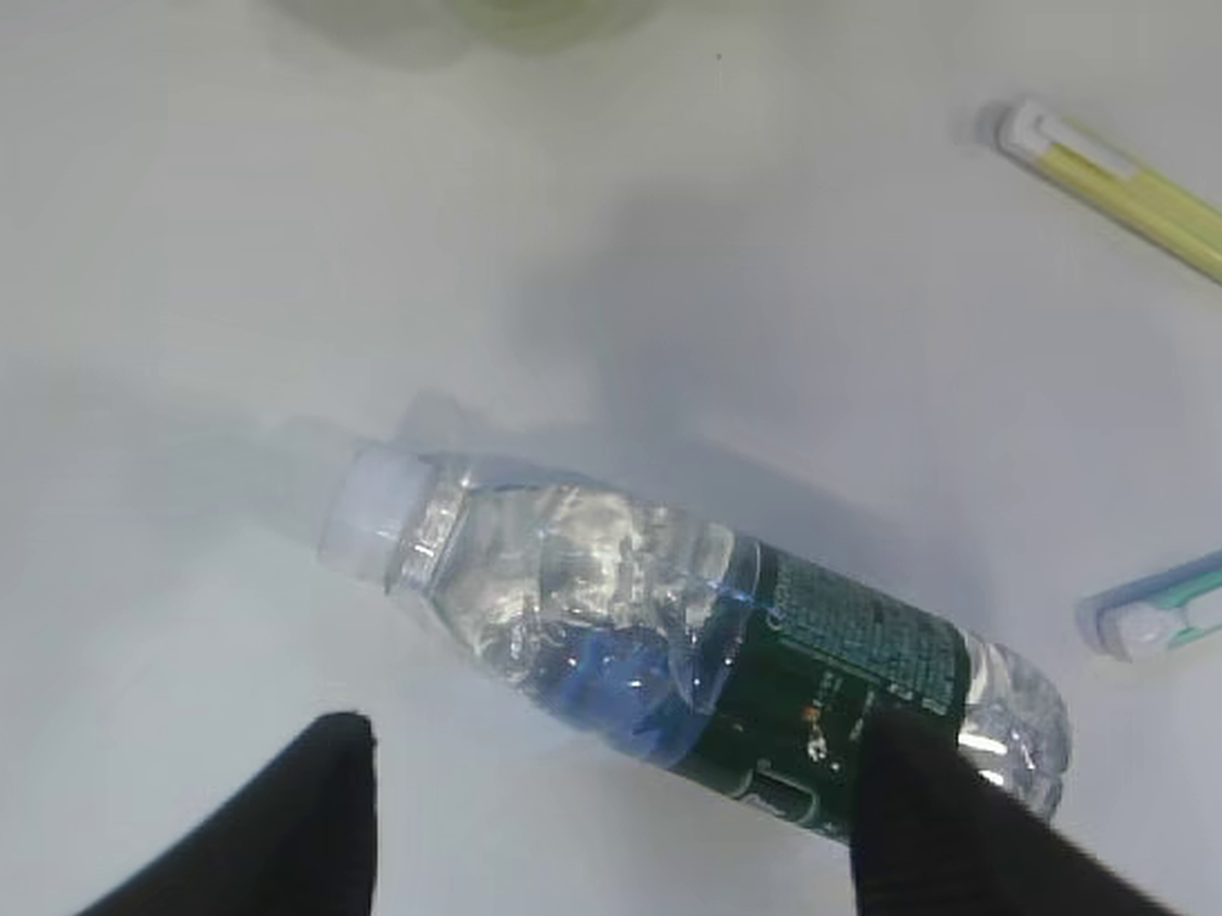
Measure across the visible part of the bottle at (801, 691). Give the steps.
Real size ≈ 17.9 cm
Endpoints: (338, 499), (1058, 798)
Size in pixels = √((1058 - 338)² + (798 - 499)²) = 780 px
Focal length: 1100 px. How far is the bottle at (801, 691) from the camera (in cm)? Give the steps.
Distance = focal length · real size / size in pixels = 1100 · 17.9 / 780 = 25.2 cm
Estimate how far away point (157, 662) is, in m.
0.282
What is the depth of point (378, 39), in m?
0.302
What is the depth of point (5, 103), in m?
0.287
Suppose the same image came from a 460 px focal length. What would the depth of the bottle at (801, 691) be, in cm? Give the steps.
Distance = focal length · real size / size in pixels = 460 · 17.9 / 780 = 10.6 cm
